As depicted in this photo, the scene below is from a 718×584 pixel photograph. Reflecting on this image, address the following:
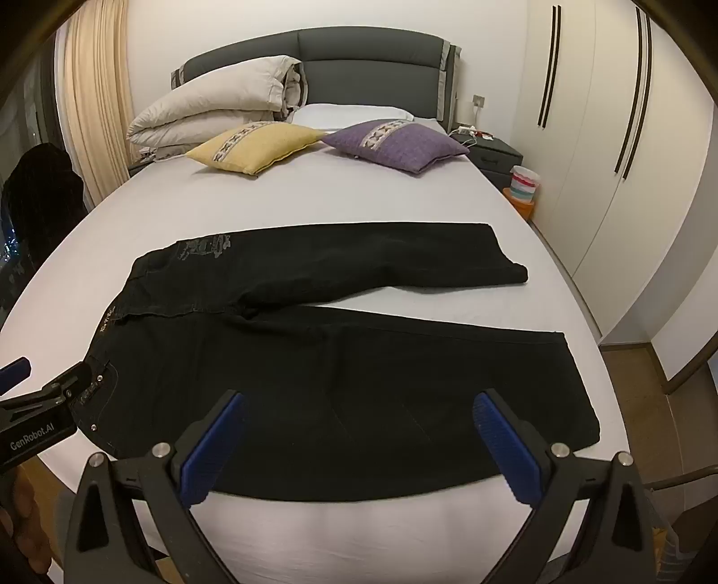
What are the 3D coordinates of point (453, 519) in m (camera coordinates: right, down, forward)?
(0.085, 0.194, 0.191)

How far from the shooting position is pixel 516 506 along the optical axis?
192 millimetres

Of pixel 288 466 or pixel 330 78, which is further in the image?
pixel 330 78

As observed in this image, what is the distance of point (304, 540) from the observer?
175mm

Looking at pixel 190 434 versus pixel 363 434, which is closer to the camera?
pixel 190 434

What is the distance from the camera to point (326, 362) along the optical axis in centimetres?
28.8

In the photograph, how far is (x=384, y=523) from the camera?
190 mm

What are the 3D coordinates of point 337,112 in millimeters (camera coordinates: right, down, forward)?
(-153, -1248, 1412)

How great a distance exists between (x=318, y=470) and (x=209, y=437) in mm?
171

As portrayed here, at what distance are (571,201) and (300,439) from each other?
2104 mm

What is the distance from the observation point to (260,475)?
206mm

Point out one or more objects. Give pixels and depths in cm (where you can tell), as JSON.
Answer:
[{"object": "bed", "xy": [314, 198]}, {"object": "folded duvet", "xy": [216, 112], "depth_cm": 110.6}, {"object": "pants", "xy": [337, 351], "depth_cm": 29.7}, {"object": "purple cushion", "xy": [395, 144], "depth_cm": 76.5}, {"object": "nightstand", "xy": [498, 155], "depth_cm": 167.9}, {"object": "yellow cushion", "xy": [256, 146]}]

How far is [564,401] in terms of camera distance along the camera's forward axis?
0.839ft

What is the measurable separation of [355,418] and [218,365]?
167mm

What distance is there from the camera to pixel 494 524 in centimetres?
18.2

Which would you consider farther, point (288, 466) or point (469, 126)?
point (469, 126)

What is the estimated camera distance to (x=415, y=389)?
27.3cm

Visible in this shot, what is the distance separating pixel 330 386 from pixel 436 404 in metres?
0.109
